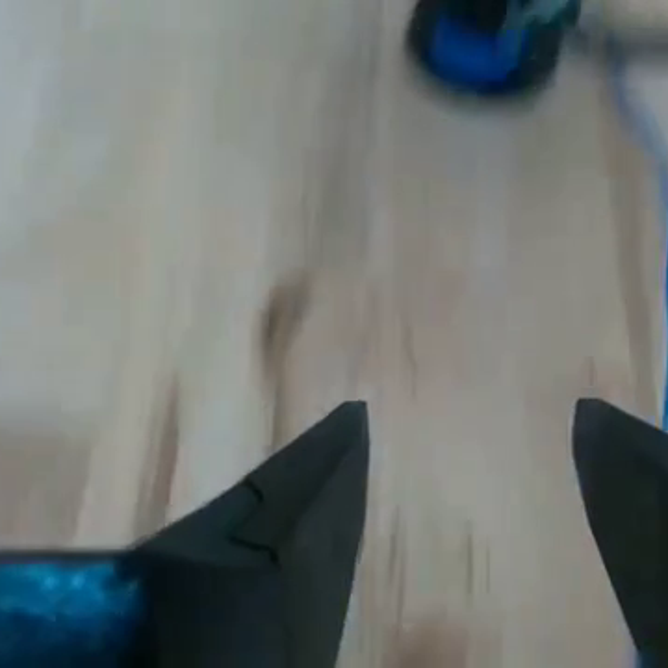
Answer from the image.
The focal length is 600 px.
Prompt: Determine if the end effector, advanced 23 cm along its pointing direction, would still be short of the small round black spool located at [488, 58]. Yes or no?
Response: No

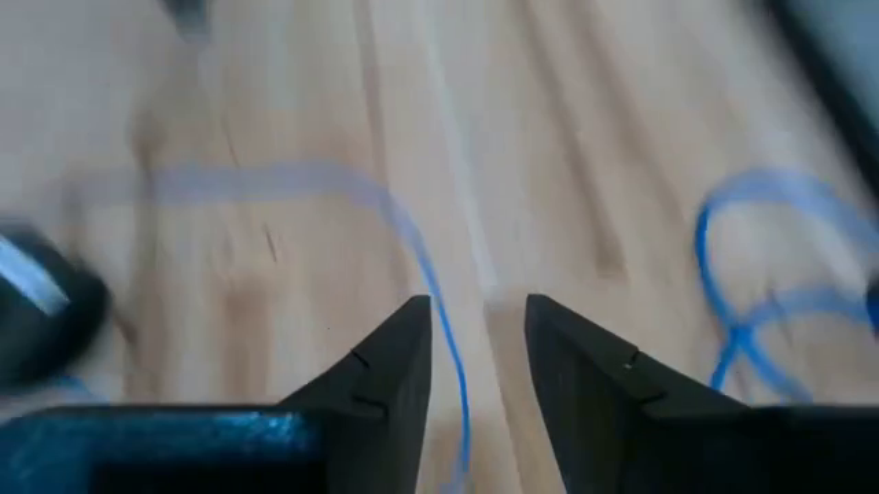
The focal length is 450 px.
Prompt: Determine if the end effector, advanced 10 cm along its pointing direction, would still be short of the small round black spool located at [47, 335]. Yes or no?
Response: No

